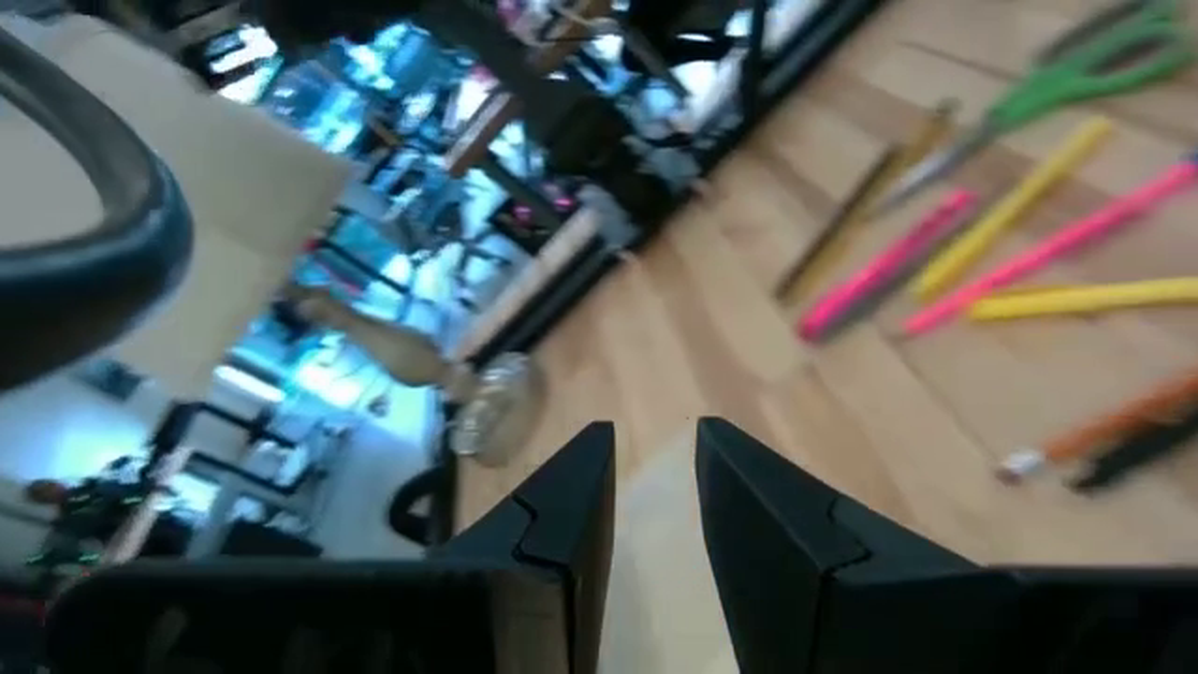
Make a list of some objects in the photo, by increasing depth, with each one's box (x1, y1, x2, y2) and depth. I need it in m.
1. orange pen: [996, 369, 1198, 483], 0.254 m
2. yellow pencil: [968, 277, 1198, 320], 0.314 m
3. green scissors: [874, 0, 1198, 213], 0.352 m
4. yellow pencil: [912, 118, 1112, 301], 0.358 m
5. pink pen: [797, 189, 977, 341], 0.398 m
6. brown pencil: [775, 146, 902, 300], 0.452 m

